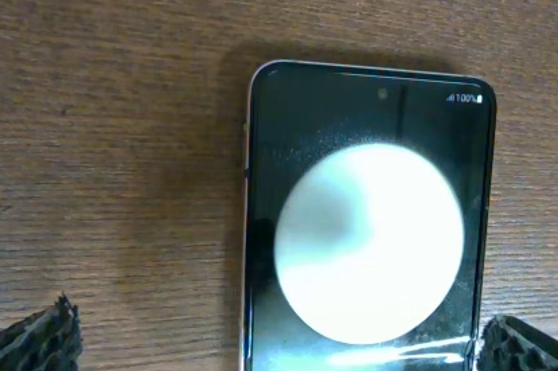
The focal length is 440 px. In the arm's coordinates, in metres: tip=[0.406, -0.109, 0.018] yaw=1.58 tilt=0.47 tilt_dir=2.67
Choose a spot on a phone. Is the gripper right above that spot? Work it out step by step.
Phone: pixel (367, 156)
Spot straight below the gripper: (266, 304)
Offset right in the picture ≈ 0.027 m
Offset up in the picture ≈ 0.040 m
Picture right, in the arm's axes = (cos(yaw), sin(yaw)) = (cos(1.58), sin(1.58)) = (-0.009, 1.000)
Picture up, in the arm's axes = (-sin(yaw), cos(yaw)) = (-1.000, -0.009)
Move = offset right · picture right + offset up · picture up = 0.027 · (-0.009, 1.000) + 0.040 · (-1.000, -0.009) = (-0.040, 0.027) m
Goal = tip + move = (0.406, -0.109) + (-0.040, 0.027) = (0.366, -0.082) m
Length of the move = √((-0.040)² + 0.027²) = 0.048 m
Lined up (within 0.02 m)? 0.048 ≥ 0.02, so no
